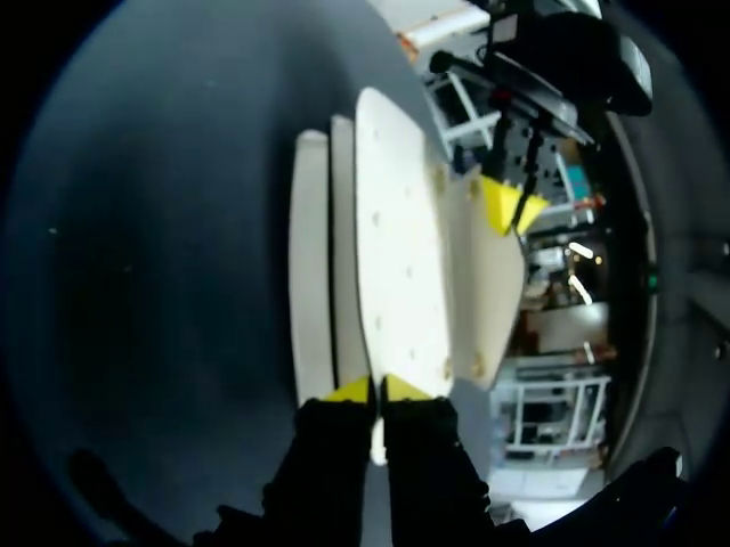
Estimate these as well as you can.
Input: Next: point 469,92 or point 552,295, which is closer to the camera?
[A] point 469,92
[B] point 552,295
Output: A
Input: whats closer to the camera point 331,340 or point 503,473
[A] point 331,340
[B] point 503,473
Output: A
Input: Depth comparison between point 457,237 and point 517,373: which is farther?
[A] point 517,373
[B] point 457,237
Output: A
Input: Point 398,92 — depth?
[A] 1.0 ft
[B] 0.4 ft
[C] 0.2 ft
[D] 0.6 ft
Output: A
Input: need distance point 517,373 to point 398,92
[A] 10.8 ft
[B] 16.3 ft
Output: A
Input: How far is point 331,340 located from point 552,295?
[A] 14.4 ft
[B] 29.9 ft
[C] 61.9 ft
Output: A
